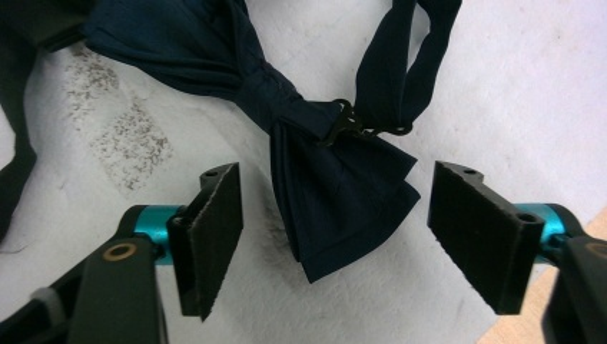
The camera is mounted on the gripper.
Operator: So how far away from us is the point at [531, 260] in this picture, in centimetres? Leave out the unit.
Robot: 6.3
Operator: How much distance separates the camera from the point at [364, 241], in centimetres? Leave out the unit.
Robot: 10.9
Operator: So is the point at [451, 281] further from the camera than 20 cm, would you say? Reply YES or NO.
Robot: NO
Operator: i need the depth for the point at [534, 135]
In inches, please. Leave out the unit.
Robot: 4.9
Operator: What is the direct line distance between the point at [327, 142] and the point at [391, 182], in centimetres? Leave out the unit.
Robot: 2.8
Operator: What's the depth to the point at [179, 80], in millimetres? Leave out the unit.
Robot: 103
